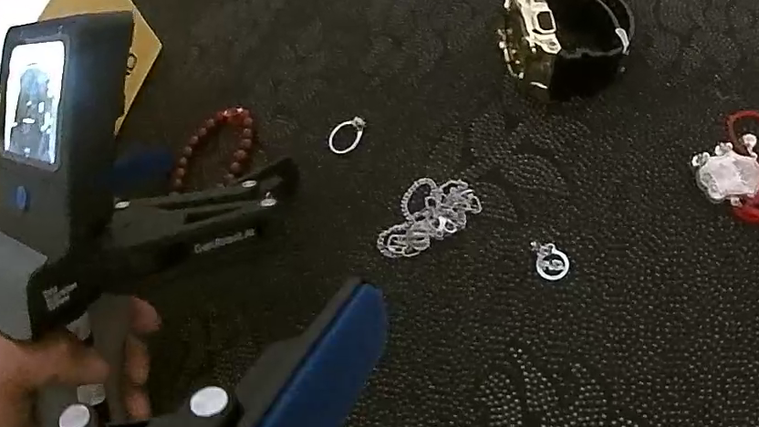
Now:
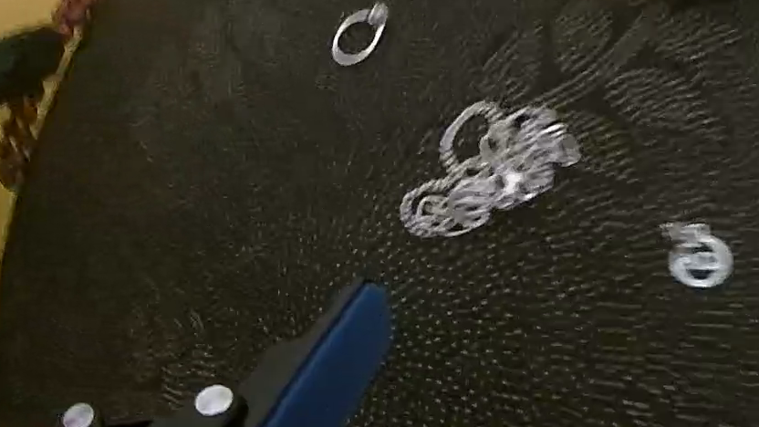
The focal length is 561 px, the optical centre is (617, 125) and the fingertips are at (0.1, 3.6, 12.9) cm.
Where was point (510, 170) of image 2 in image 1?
[442, 216]
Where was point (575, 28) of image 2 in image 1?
[483, 130]
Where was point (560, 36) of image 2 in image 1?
[474, 135]
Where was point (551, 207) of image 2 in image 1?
[466, 238]
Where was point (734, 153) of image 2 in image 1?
[576, 203]
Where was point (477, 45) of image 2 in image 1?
[424, 141]
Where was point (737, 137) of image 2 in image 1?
[579, 193]
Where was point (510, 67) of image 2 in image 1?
[444, 155]
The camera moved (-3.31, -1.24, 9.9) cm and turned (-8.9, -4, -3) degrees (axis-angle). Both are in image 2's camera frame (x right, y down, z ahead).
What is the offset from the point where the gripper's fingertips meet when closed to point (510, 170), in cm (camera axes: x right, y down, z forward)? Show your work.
Same point in image 1: (442, 216)
Lens distortion: too large to triangulate
Depth by eye ~ 15.1 cm
Right of the camera = (x - centre x) * depth / focal length = (510 - 617) * 15.1 / 561 = -2.9 cm
Down from the camera = (y - centre y) * depth / focal length = (170 - 125) * 15.1 / 561 = 1.2 cm
From the fingertips = (right, down, depth) - fingertips = (-2.9, 1.2, 15.1) - (0.1, 3.6, 12.9) = (-3.0, -2.4, 2.2) cm
Between the fingers? no
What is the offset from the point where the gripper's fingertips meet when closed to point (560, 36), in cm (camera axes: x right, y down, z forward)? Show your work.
Same point in image 1: (474, 135)
Lens distortion: too large to triangulate
Depth by eye ~ 17.0 cm
Right of the camera = (x - centre x) * depth / focal length = (560 - 617) * 17.0 / 561 = -1.7 cm
Down from the camera = (y - centre y) * depth / focal length = (36 - 125) * 17.0 / 561 = -2.7 cm
From the fingertips = (right, down, depth) - fingertips = (-1.7, -2.7, 17.0) - (0.1, 3.6, 12.9) = (-1.8, -6.3, 4.1) cm
Between the fingers? no
